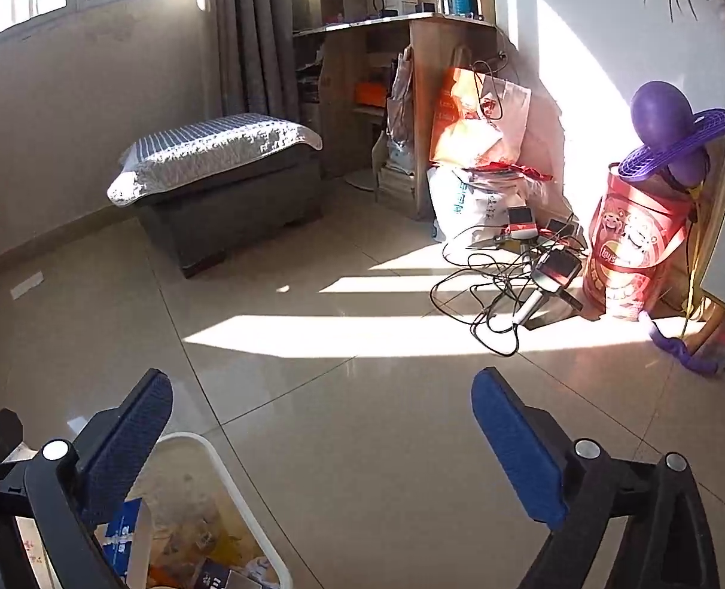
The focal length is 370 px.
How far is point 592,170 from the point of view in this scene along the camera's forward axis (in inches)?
36.62

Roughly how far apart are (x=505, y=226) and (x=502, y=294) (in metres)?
0.253

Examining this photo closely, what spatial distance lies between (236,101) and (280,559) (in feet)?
5.342

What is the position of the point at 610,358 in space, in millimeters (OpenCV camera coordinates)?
(584, 157, 714)

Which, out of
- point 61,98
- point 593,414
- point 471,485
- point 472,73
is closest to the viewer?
point 471,485

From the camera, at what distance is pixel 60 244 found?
1294mm

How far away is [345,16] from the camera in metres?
1.419

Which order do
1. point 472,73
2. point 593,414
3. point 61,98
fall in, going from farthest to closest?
point 61,98
point 472,73
point 593,414

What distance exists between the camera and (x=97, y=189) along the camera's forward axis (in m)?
1.337

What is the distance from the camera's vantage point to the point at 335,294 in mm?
960

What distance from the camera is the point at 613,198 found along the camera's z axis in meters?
0.720

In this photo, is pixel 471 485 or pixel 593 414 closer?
pixel 471 485

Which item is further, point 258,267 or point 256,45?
point 256,45

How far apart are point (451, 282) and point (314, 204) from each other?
1.879 feet

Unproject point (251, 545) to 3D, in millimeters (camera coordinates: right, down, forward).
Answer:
(-137, 340, 394)

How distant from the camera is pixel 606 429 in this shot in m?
0.574

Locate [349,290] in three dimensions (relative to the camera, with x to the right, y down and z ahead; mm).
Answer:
(-35, -11, 968)

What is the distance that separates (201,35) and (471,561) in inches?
71.82

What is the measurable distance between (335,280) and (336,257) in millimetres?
123

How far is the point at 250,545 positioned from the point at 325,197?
132.4 centimetres

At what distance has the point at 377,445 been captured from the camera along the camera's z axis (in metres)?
0.609

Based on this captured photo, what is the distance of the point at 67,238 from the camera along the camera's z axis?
131.1 cm
